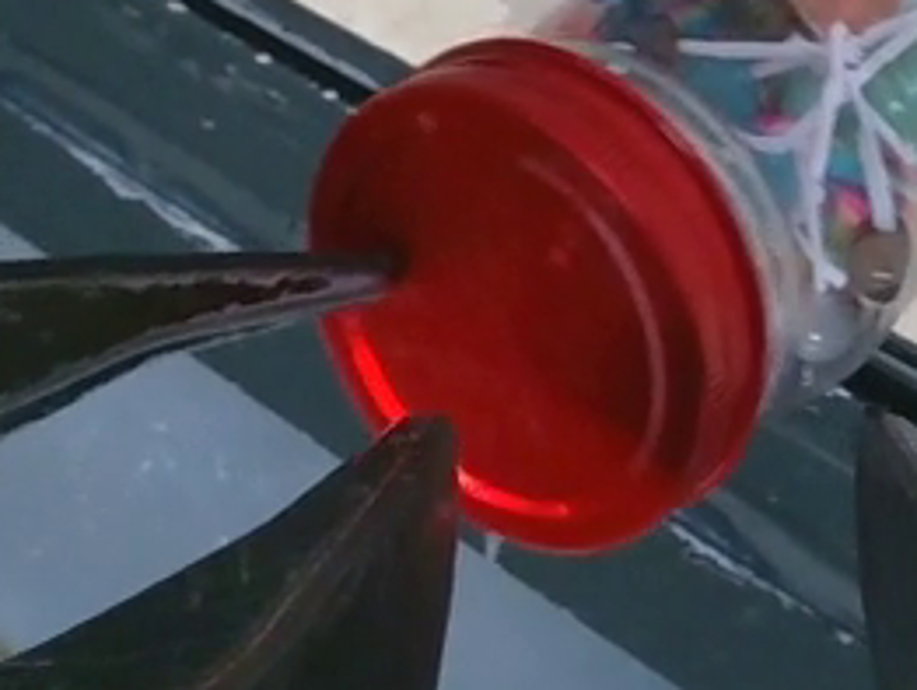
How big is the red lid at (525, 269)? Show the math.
Actual span: about 6.0 cm
Edge pixels: (402, 85), (682, 504)
Apparent span = sqrt((682 - 402)^2 + (504 - 85)^2) = 504 px
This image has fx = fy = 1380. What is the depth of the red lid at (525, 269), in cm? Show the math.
Distance = focal length * actual span / apparent span = 1380 * 6.0 / 504 = 16.4 cm
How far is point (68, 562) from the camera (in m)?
0.506
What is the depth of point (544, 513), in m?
0.178
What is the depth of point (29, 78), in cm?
40.9
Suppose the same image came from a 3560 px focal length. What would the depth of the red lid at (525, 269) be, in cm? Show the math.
Distance = focal length * actual span / apparent span = 3560 * 6.0 / 504 = 42.4 cm
